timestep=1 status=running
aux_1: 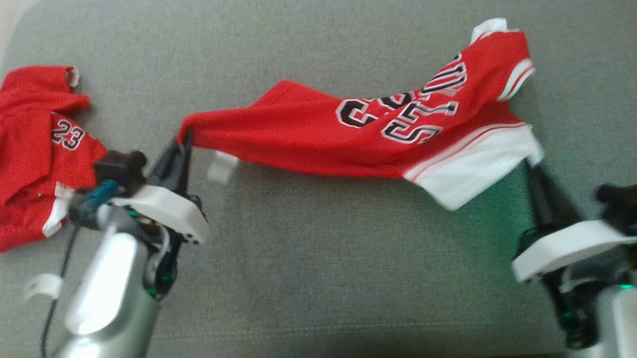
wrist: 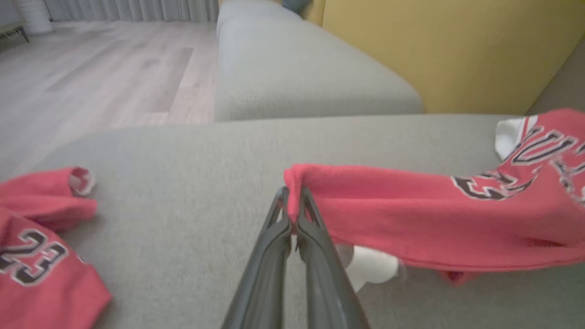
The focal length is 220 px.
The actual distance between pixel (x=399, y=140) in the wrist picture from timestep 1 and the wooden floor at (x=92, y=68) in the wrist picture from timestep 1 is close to 1.99 metres.
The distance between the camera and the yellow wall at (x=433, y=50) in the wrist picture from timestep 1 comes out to 0.62 metres.
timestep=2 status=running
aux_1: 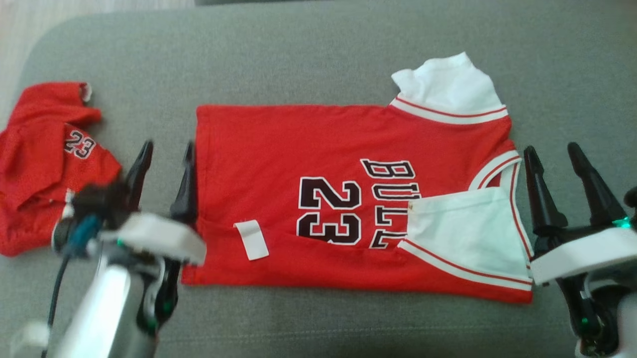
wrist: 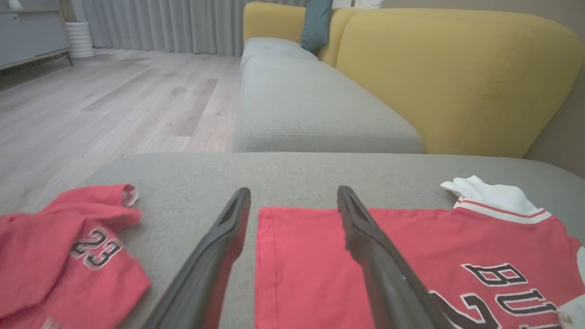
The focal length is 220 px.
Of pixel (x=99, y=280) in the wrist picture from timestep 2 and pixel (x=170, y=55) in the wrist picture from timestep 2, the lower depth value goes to pixel (x=99, y=280) in the wrist picture from timestep 2.
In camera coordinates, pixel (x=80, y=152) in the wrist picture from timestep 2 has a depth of 0.99 metres.
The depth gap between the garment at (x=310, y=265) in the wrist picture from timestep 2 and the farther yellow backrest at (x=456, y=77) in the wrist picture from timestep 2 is 0.38 metres.
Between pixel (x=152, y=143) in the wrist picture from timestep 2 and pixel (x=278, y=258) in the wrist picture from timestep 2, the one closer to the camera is pixel (x=278, y=258) in the wrist picture from timestep 2.
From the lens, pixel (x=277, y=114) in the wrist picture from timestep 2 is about 0.63 metres away.
